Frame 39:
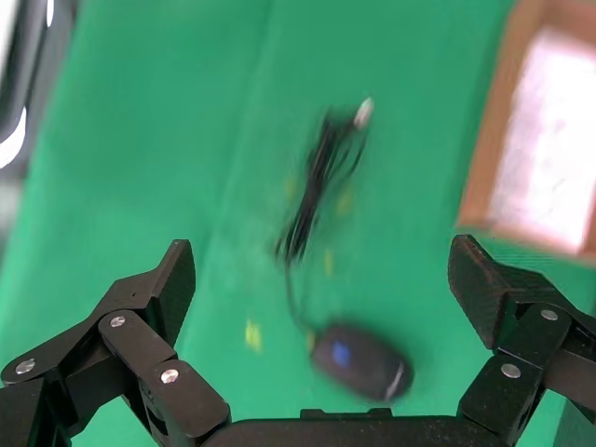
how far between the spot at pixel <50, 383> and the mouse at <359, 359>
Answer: About 33.2 centimetres.
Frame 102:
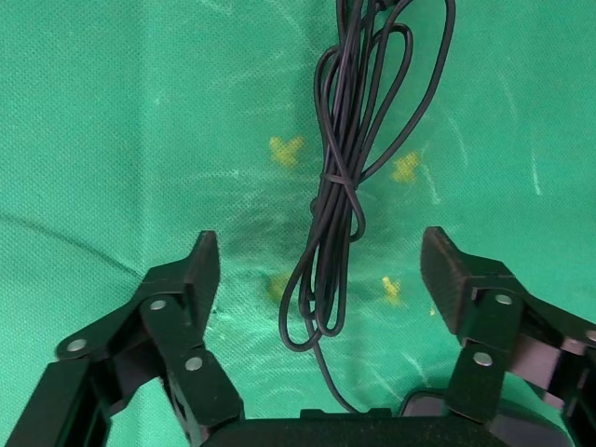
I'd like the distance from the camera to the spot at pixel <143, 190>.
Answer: About 16.2 centimetres from the camera.
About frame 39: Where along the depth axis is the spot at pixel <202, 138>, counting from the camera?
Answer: I'd say 35.7 centimetres.
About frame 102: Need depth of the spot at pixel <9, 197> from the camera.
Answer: Its depth is about 15.1 centimetres.
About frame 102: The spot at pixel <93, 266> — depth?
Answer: About 16.3 centimetres.
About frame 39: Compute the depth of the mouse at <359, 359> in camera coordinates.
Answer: Roughly 38.3 centimetres.
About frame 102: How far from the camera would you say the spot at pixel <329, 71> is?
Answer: Depth: 16.1 centimetres.
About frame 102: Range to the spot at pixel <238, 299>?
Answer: Maybe 18.1 centimetres.
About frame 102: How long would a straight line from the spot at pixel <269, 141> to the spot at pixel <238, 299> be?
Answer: Roughly 7.1 centimetres in a straight line.
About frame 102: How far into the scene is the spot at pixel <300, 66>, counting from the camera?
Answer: Roughly 16.5 centimetres.
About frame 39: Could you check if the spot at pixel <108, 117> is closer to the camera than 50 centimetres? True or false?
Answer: true
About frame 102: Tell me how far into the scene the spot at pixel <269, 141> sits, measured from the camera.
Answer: 16.9 centimetres or so.
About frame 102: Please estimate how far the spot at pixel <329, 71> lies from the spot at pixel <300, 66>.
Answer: Straight line: 1.3 centimetres.
